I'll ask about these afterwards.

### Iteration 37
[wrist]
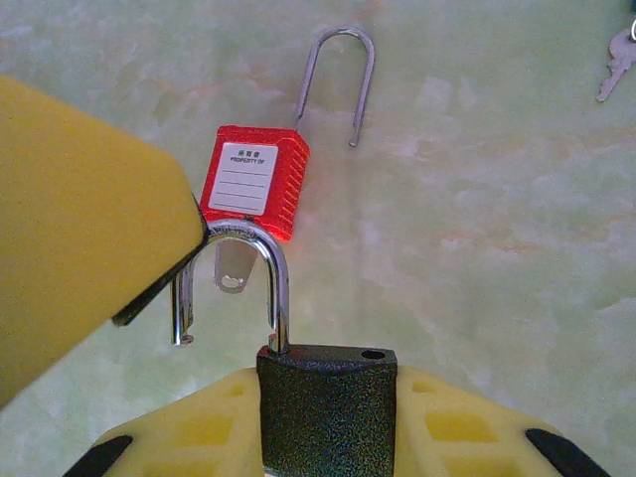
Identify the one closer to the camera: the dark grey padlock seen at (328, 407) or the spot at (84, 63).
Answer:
The dark grey padlock seen at (328, 407), it seems.

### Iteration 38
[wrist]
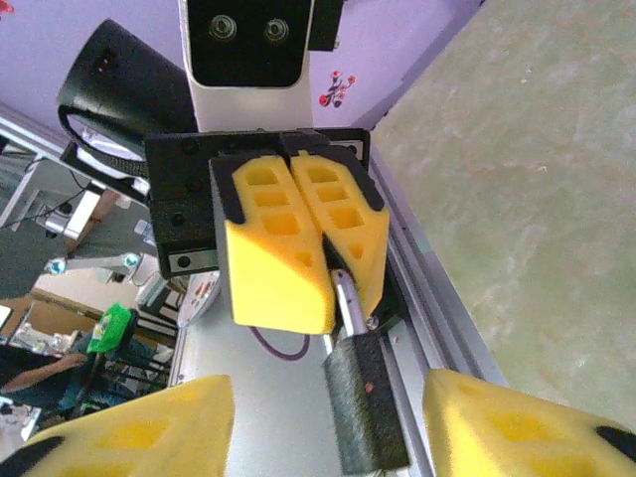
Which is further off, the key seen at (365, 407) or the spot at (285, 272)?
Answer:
Probably the spot at (285, 272).
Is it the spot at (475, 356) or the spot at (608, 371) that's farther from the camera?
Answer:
It's the spot at (475, 356).
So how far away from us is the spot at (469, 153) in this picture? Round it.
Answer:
It's about 40 centimetres away.

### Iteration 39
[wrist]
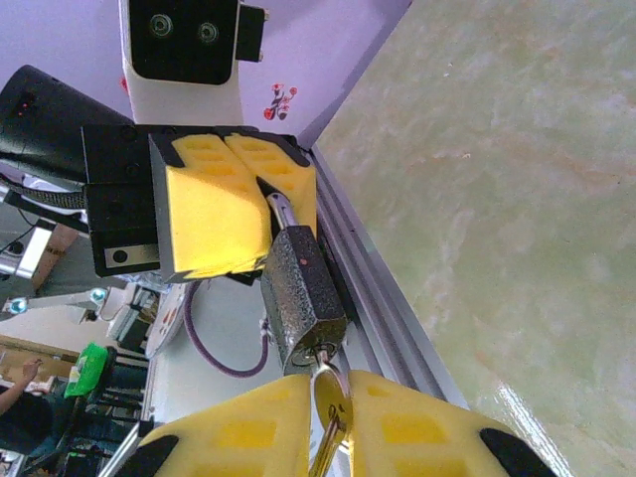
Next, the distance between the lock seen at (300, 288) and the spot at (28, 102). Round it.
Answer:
Somewhere around 20 centimetres.
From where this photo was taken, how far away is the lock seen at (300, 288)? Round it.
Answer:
It's 9 centimetres away.
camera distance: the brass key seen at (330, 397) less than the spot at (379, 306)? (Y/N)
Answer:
Y

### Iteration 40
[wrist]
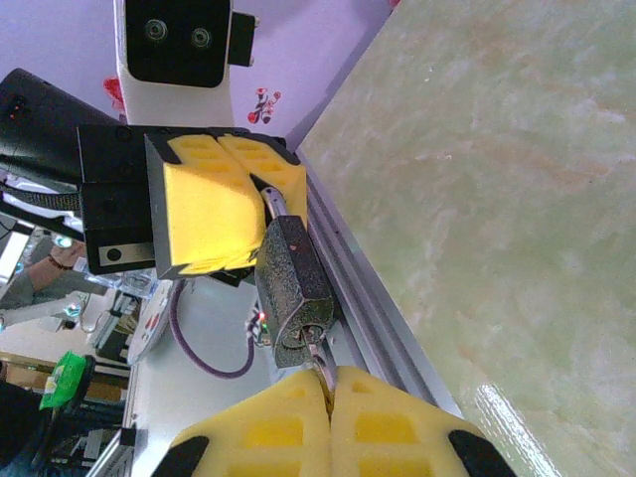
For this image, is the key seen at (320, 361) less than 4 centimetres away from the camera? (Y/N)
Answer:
N
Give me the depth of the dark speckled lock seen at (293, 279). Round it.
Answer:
About 9 centimetres from the camera.
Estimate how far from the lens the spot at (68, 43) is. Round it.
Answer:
Looks like 52 centimetres.
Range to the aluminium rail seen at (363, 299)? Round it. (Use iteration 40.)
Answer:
36 centimetres, roughly.

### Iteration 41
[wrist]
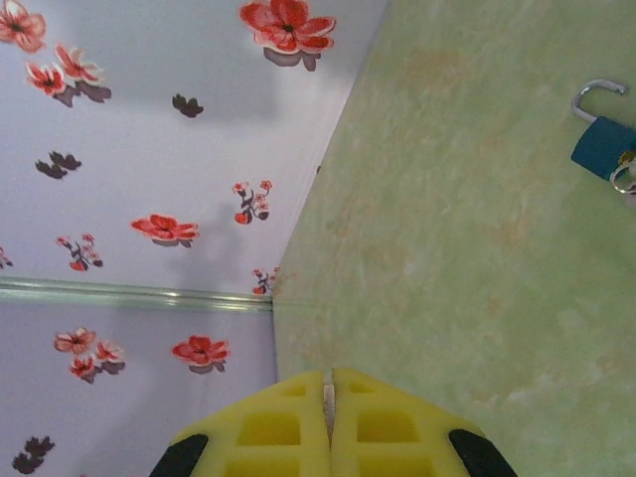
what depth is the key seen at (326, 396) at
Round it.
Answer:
Its depth is about 8 centimetres.
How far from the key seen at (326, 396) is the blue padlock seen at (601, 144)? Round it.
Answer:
Just about 20 centimetres.
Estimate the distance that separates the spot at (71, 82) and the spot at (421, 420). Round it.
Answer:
About 60 centimetres, straight-line.
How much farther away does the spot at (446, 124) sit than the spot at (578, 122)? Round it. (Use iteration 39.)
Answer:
The spot at (446, 124) is farther by 11 centimetres.
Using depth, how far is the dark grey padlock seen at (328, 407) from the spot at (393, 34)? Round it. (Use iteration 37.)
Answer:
About 16 centimetres.
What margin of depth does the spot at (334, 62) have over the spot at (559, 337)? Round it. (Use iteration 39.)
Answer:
The spot at (334, 62) is 42 centimetres farther back.
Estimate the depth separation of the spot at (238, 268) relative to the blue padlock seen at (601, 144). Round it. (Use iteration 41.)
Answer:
65 centimetres.
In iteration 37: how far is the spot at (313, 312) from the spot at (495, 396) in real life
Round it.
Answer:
About 8 centimetres apart.
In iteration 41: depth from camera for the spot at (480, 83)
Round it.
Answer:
It's about 30 centimetres away.
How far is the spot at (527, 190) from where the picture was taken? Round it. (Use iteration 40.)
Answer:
Somewhere near 26 centimetres.
